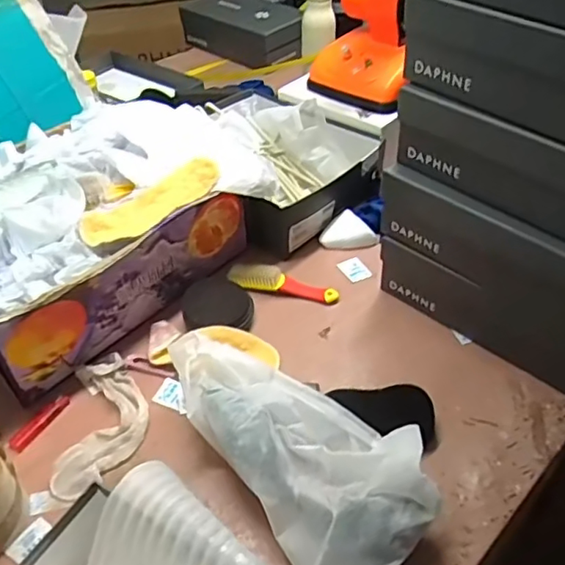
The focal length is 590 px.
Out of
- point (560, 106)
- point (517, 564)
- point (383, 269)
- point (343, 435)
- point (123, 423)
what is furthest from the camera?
point (517, 564)

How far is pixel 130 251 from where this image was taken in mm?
705

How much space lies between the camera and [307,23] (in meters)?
1.130

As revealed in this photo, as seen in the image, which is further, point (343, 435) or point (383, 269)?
point (383, 269)

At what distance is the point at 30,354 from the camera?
0.671m

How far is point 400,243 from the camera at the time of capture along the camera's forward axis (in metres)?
0.754

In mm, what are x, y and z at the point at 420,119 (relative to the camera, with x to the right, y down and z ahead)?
(156, -184, 665)

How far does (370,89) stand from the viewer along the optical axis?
0.966 metres

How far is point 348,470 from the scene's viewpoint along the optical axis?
580 millimetres

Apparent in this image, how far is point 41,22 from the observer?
33.27 inches

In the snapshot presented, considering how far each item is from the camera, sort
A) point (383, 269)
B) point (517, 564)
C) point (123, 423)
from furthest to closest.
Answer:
point (517, 564), point (383, 269), point (123, 423)

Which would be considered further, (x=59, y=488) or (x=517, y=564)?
(x=517, y=564)

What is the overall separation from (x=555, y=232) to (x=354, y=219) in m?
0.353

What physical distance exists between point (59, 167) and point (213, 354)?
33.1cm

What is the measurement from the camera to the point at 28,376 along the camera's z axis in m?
0.680

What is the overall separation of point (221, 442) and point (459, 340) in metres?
0.345

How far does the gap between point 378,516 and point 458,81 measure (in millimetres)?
435

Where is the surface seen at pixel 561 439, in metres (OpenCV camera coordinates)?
(0.312, 0.176, 0.659)

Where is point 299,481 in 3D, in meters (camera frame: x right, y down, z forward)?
(0.017, 0.196, 0.581)

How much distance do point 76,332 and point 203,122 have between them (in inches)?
13.45

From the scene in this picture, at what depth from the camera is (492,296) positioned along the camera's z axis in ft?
2.260

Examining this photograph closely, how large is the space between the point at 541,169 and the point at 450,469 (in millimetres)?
326
